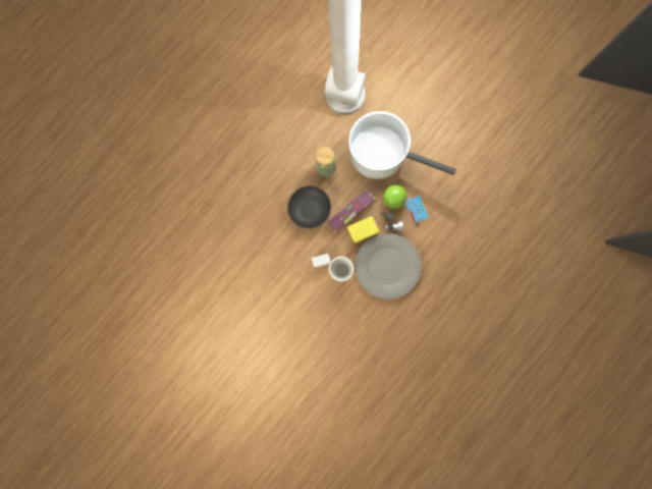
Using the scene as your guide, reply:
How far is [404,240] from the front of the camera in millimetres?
1465

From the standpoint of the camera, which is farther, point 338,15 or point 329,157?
point 329,157

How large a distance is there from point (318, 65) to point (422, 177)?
22.47 inches

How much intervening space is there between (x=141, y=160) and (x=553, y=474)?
1.77 meters

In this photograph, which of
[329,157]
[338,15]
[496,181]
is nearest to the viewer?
[338,15]

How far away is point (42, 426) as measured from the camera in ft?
4.83

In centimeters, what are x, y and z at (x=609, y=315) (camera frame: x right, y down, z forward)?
(94.0, 23.5, 140.7)

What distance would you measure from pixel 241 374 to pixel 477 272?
0.88m

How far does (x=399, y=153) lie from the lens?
1.51 metres

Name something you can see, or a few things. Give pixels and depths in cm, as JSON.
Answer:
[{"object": "pot", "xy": [384, 147], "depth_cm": 152.1}, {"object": "jar", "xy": [325, 161], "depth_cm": 138.7}, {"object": "plate", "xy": [388, 266], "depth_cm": 146.6}, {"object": "sponge", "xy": [363, 229], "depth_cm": 145.1}]

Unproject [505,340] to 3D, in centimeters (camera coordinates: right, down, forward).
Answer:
(60.0, 32.1, 141.6)

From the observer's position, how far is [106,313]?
1508mm

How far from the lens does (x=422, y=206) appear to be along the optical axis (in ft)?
4.88

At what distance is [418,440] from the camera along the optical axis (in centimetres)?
139.3

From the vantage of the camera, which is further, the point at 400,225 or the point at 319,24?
the point at 319,24

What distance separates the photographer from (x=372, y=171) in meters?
1.43

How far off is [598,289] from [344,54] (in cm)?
112.2

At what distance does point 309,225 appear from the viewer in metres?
1.49
